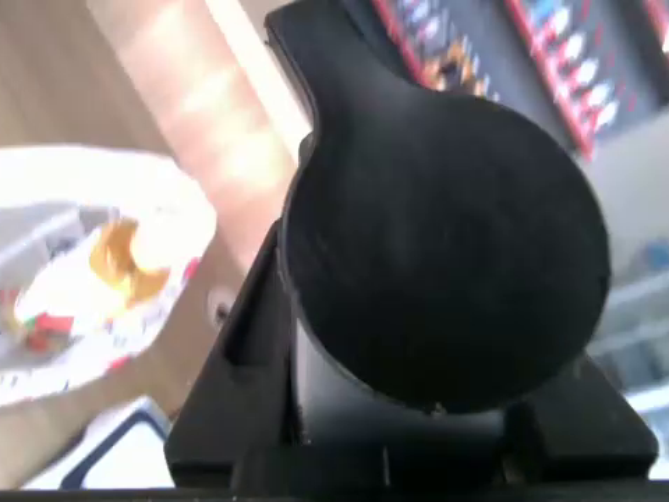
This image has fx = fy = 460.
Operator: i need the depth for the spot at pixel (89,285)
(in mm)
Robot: 350
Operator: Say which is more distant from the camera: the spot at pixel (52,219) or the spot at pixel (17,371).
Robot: spot at pixel (52,219)
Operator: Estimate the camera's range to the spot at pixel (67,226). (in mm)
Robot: 466
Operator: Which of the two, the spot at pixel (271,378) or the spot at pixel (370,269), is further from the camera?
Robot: spot at pixel (271,378)
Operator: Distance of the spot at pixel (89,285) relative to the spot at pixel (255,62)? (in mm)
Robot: 243
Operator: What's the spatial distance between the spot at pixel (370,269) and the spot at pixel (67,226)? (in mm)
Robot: 495
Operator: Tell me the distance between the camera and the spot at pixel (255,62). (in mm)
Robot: 420
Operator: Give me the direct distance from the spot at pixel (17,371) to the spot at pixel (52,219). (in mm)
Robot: 189
